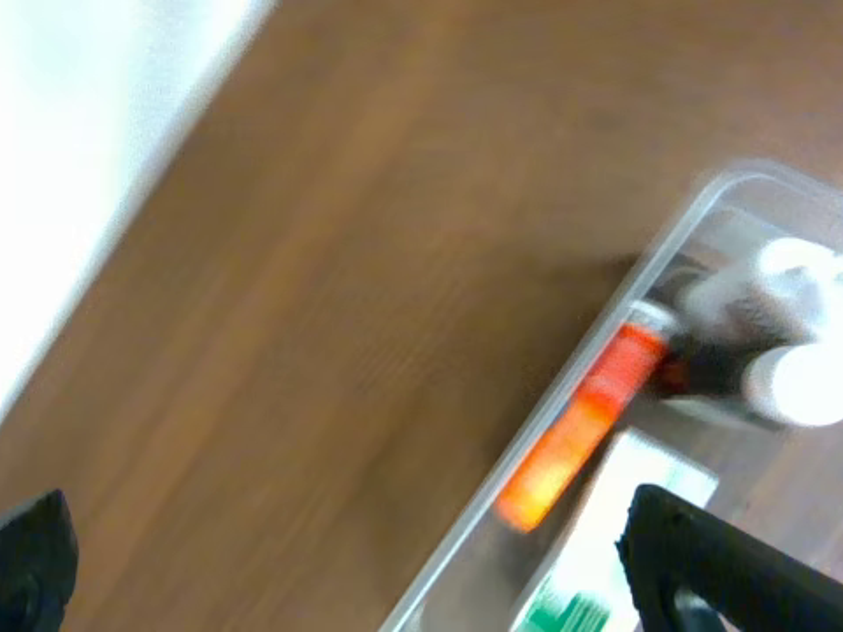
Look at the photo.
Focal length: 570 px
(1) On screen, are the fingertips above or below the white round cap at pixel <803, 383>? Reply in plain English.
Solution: The fingertips appear below the white round cap at pixel <803, 383> in the image.
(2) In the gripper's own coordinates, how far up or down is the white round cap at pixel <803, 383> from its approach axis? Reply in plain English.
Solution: The gripper's vertical error to the white round cap at pixel <803, 383>, expressed in its own frame, is 1.8 inches down.
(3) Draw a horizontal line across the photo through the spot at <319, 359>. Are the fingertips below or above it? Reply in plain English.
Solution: The fingertips appear below the spot at <319, 359> in the photo.
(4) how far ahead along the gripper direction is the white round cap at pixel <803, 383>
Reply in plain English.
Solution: The forward offset of the white round cap at pixel <803, 383> from the gripper's fingertips along the gripper's axis is 4.5 inches.
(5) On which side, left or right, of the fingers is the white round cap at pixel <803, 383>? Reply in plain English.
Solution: The lateral correction needed for the white round cap at pixel <803, 383> is to the right.
